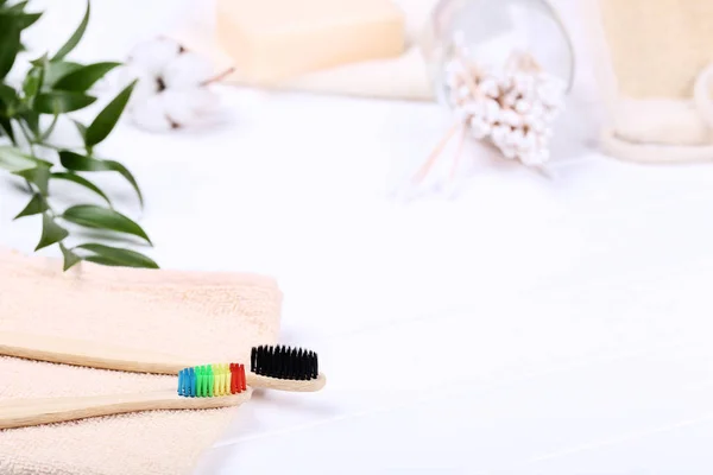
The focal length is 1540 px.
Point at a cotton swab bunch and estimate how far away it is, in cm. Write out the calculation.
Pixel: (508, 105)
Edges: (446, 67), (551, 132)
Span in the image = sqrt((551 - 446)^2 + (132 - 67)^2) = 123 px
Actual span: about 6.1 cm
Distance from the camera = focal length * actual span / span in the image = 1540 * 6.1 / 123 = 76.4 cm
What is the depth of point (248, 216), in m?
0.730
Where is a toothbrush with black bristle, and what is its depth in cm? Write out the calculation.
Pixel: (284, 368)
Edges: (250, 363), (323, 375)
Span in the image = sqrt((323 - 250)^2 + (375 - 363)^2) = 74 px
Actual span: about 2.8 cm
Distance from the camera = focal length * actual span / span in the image = 1540 * 2.8 / 74 = 58.3 cm
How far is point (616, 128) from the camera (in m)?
0.804
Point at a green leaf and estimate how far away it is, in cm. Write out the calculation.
Pixel: (103, 220)
Edges: (65, 210), (150, 240)
Span in the image = sqrt((150 - 65)^2 + (240 - 210)^2) = 90 px
Actual span: about 4.0 cm
Distance from the camera = focal length * actual span / span in the image = 1540 * 4.0 / 90 = 68.4 cm
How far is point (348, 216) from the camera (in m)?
0.734
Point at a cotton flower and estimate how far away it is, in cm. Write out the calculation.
Pixel: (169, 86)
Edges: (134, 46), (199, 122)
Span in the image = sqrt((199 - 134)^2 + (122 - 46)^2) = 100 px
Actual span: about 5.2 cm
Distance from the camera = focal length * actual span / span in the image = 1540 * 5.2 / 100 = 80.1 cm
